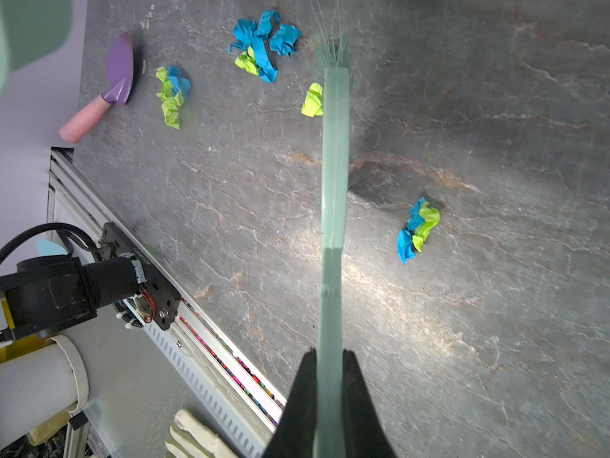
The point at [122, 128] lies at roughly 42.0 cm from the camera.
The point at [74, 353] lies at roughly 62.2 cm from the camera.
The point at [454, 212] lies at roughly 19.6 cm from the camera.
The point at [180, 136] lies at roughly 35.3 cm from the camera.
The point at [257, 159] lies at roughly 29.1 cm from the camera.
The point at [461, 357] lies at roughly 20.9 cm from the camera.
